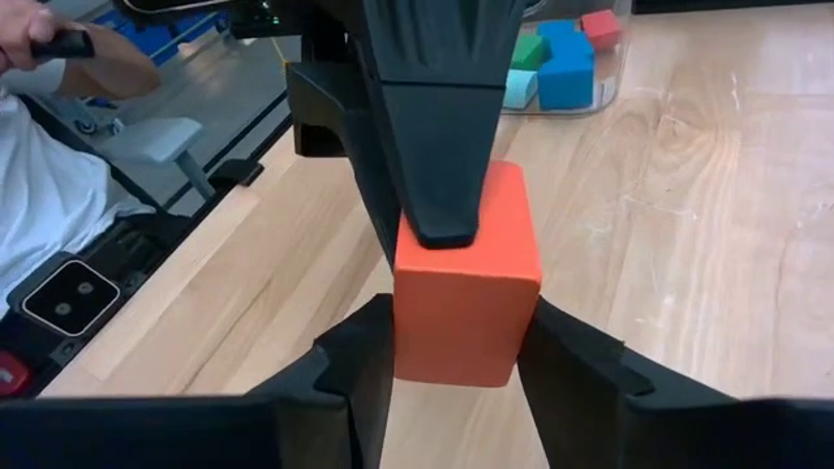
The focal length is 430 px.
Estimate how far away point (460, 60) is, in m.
0.092
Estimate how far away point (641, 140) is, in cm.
28.4
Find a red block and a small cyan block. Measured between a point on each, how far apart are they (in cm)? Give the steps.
Red block: pixel (467, 288), depth ≈ 8.7 cm
Small cyan block: pixel (523, 82), depth ≈ 33.4 cm
Gap across the image ≈ 15.1 cm
Depth gap = 33.4 − 8.7 = 24.7 cm
Total distance = √(gap across the image² + depth gap²) = √(15.1² + 24.7²) = 28.9 cm
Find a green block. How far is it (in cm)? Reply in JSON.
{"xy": [531, 54], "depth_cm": 34.8}
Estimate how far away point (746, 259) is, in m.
0.210
